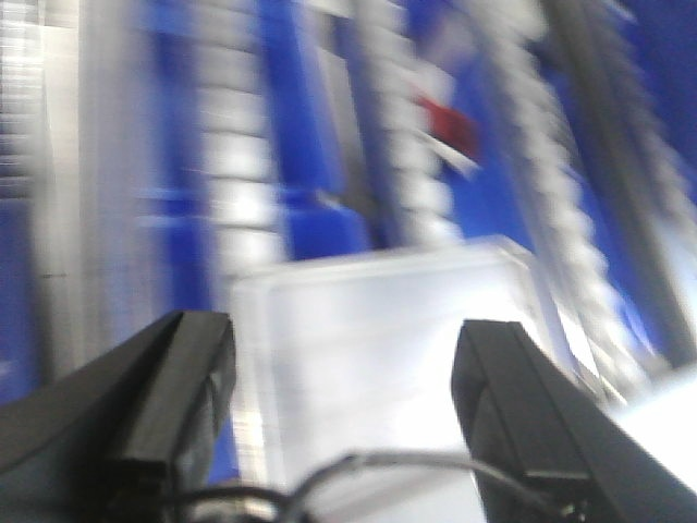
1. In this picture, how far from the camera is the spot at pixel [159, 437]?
about 8.3 cm
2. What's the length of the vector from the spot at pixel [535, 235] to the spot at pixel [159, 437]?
about 43.1 cm
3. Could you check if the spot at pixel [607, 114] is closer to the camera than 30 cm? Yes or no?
no
